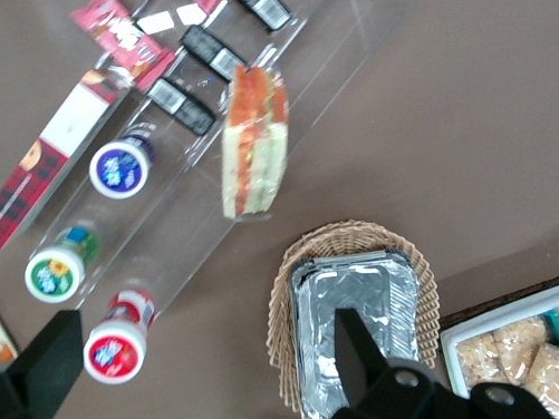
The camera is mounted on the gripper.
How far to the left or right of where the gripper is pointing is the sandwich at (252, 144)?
1.9 cm right.
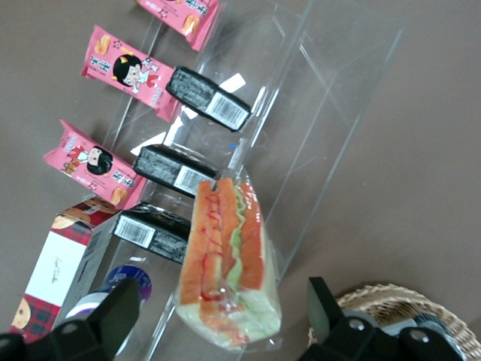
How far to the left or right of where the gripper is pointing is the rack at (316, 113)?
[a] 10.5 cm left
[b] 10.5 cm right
b
